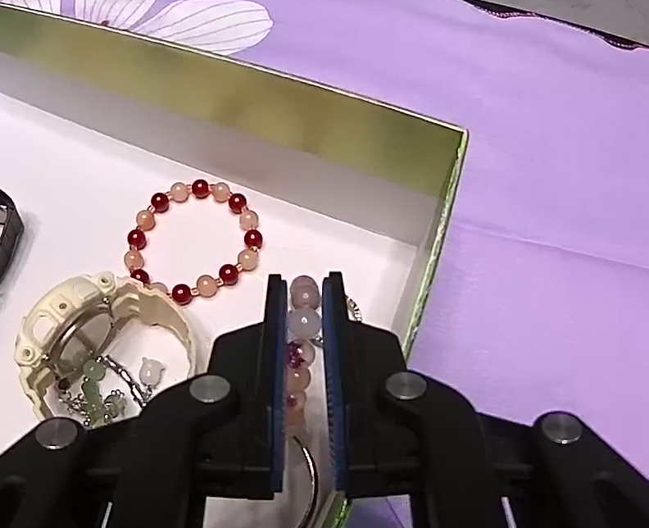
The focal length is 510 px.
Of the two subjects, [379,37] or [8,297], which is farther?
[379,37]

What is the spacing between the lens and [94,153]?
22.7 centimetres

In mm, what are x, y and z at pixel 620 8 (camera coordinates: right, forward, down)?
(880, 1142, -689)

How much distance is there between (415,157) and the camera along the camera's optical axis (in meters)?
0.168

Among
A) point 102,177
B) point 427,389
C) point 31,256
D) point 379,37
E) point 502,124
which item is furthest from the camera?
point 379,37

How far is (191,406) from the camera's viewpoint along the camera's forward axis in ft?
0.249

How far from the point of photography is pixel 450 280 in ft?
0.691

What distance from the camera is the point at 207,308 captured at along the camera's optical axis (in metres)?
0.197

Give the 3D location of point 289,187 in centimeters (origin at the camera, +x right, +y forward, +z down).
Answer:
(-1.5, 21.0, -3.2)

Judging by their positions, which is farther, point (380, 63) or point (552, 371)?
point (380, 63)

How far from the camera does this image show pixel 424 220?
19.6cm

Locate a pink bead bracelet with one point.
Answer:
[303,325]

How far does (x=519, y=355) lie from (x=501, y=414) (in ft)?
0.086

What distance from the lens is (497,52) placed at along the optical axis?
0.290m

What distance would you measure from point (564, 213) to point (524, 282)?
1.87 inches

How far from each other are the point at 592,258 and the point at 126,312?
0.206 meters

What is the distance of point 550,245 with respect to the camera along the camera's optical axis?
221mm

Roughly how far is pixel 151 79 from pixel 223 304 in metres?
0.094
